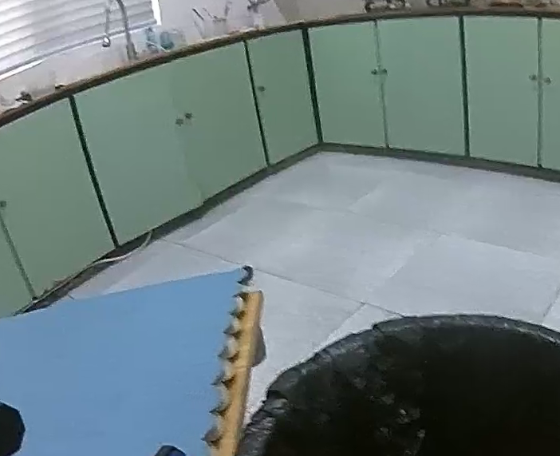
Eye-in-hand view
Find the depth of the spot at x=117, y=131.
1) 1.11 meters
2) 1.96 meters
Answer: 2
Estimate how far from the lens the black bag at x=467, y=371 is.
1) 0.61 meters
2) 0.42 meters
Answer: 2
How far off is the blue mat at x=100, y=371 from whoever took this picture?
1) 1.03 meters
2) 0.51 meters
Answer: 2
